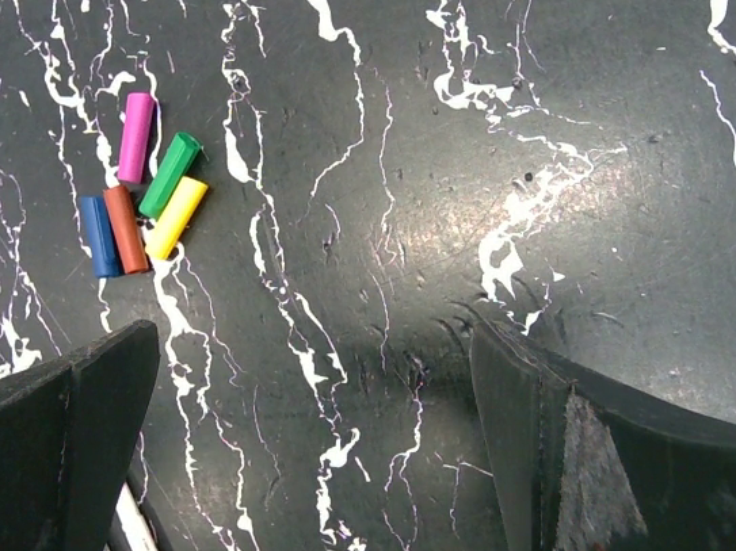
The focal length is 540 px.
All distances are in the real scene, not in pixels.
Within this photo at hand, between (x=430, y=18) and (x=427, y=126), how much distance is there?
4.5 cm

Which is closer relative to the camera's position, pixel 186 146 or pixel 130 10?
pixel 186 146

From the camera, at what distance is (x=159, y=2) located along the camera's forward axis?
9.91 inches

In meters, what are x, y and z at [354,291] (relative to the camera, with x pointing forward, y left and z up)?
(0.228, 0.006, -0.007)

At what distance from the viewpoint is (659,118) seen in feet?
0.651

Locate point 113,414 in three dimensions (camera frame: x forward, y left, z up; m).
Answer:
(0.113, 0.056, -0.030)

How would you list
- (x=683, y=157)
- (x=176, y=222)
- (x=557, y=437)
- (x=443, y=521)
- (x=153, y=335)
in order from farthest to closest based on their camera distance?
(x=176, y=222) > (x=443, y=521) > (x=683, y=157) > (x=153, y=335) > (x=557, y=437)

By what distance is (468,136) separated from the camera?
8.49 inches

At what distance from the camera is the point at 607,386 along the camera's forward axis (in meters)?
0.097

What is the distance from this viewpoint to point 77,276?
26.4cm

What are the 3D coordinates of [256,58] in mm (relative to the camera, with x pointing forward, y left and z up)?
(239, 51, 99)

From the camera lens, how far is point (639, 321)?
0.200 m

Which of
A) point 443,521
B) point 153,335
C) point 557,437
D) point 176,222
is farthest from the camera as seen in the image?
point 176,222

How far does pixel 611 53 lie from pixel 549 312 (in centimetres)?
10.0

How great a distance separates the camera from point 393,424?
0.223m

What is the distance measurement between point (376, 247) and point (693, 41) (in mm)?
139

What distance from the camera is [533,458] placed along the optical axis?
106 millimetres

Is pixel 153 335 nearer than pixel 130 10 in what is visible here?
Yes

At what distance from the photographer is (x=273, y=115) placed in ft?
0.777

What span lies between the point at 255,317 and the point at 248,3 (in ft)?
0.473

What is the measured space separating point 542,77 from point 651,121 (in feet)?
0.140

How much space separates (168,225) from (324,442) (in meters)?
0.120
